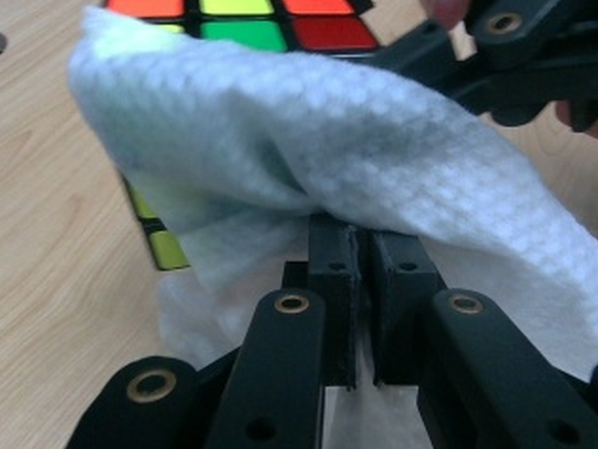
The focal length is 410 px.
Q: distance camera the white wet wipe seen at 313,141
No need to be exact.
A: About 7 cm.
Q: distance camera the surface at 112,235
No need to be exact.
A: About 21 cm.
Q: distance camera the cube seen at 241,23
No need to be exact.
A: About 9 cm.
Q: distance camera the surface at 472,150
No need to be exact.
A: About 9 cm.
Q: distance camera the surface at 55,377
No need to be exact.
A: About 17 cm.
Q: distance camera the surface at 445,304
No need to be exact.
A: About 7 cm.
